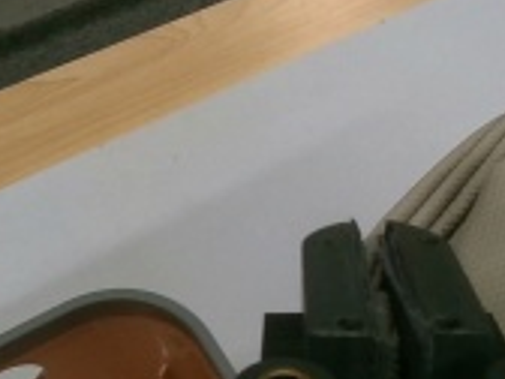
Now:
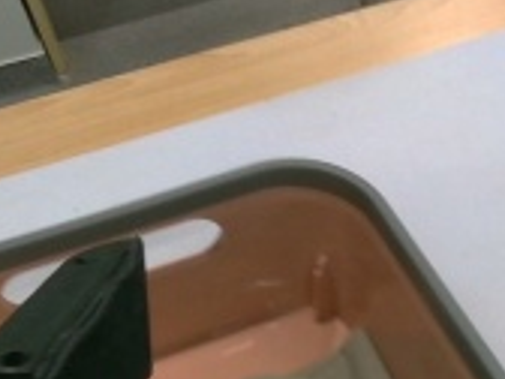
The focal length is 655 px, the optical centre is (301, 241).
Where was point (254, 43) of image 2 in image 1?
[83, 63]
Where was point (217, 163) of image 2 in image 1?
[50, 232]
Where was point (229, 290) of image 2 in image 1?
out of view
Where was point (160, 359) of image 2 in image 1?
out of view
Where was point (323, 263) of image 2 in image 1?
[163, 373]
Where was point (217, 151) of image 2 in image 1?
[49, 216]
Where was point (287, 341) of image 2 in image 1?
out of view
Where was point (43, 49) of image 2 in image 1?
out of view
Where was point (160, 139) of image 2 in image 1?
out of view
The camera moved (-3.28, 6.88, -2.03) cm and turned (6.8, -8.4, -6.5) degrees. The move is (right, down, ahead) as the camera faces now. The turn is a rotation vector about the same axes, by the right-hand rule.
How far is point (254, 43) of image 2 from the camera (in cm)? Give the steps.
In image 1: (83, 63)
Lens distortion: small
With the camera's turn undone = (83, 63) rotated by (-6.8, 8.4, 6.5) degrees = (205, 132)
Disparity in y = 132 - 43 = 89 px
Pixels from centre = 132 - 241 = -109 px
Depth = (focal length * move down - pixels from centre * move ahead) / disparity = (655 * 6.88 - (-109) * (-2.03)) / 89 = (4506.4 - 221.27) / 89 = 4285.13 / 89 = 48.1 cm
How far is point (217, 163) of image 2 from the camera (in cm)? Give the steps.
In image 1: (50, 232)
Lens distortion: small
With the camera's turn undone = (50, 232) rotated by (-6.8, 8.4, 6.5) degrees = (152, 287)
Disparity in y = 287 - 163 = 124 px
Pixels from centre = 287 - 241 = 46 px
Depth = (focal length * move down - pixels from centre * move ahead) / disparity = (655 * 6.88 - 46 * (-2.03)) / 124 = (4506.4 - (-93.38)) / 124 = 4599.78 / 124 = 37.1 cm
